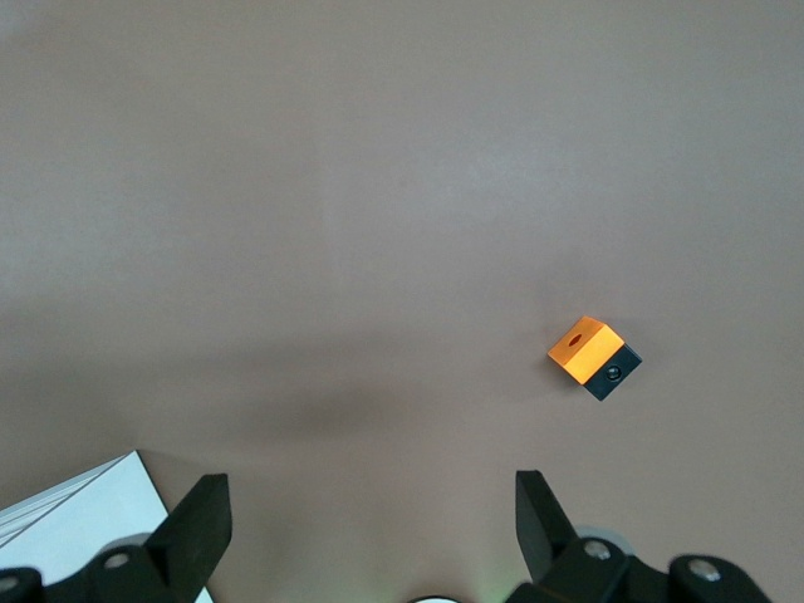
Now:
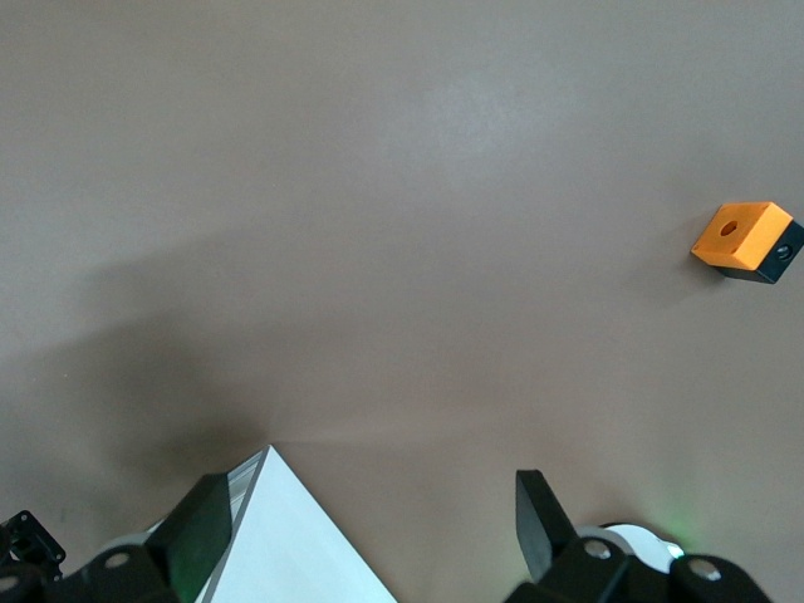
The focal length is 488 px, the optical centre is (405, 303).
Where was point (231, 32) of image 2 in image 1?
[164, 94]
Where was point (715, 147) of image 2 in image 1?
[581, 262]
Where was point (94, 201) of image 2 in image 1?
[28, 213]
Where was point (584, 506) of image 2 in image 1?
[414, 573]
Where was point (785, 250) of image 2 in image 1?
[615, 371]
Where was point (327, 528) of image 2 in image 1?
hidden
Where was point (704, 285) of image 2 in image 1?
[556, 387]
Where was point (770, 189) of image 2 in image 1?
[631, 309]
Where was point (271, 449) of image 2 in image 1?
[134, 454]
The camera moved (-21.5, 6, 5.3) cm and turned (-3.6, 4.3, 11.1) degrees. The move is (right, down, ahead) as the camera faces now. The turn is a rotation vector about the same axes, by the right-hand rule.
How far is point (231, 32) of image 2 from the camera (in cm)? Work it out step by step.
Same point in image 1: (164, 94)
Lens distortion: small
Without the rotation = (164, 94) rotated by (3.6, -4.3, -11.1) degrees = (67, 105)
Disparity in x = 67 − 231 = -164 px
Pixels from centre = 67 − 405 = -338 px
Depth = (focal length × move right − pixels from centre × move ahead) ÷ disparity = (488 × (-21.5) − (-338) × 5.3) ÷ (-164) = (-10492 − (-1791.4)) ÷ (-164) = -8700.6 ÷ (-164) = 53.1 cm
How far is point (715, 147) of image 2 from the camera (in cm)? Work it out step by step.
Same point in image 1: (581, 262)
Lens distortion: small
Without the rotation = (581, 262) rotated by (3.6, -4.3, -11.1) degrees = (528, 203)
Disparity in x = 528 − 715 = -187 px
Pixels from centre = 528 − 405 = 123 px
Depth = (focal length × move right − pixels from centre × move ahead) ÷ disparity = (488 × (-21.5) − 123 × 5.3) ÷ (-187) = (-10492 − 651.9) ÷ (-187) = -11143.9 ÷ (-187) = 59.6 cm
